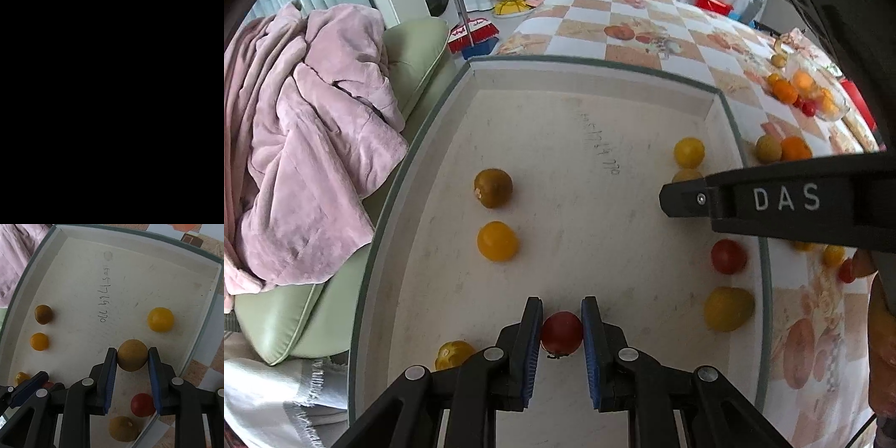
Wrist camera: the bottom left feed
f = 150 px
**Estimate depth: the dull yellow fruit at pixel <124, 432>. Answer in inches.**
Depth: 4.0 inches.

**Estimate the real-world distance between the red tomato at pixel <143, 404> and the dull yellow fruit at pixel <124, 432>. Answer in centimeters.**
Straight line: 3.1 centimeters.

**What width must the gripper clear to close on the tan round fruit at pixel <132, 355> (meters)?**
Best guess: 0.023 meters.

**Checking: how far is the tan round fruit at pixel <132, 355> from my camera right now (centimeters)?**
It's about 11.0 centimeters away.

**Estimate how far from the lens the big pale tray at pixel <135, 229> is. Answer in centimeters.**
I'd say 12.9 centimeters.

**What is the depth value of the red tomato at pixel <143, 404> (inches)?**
The camera is 4.3 inches from the red tomato at pixel <143, 404>.

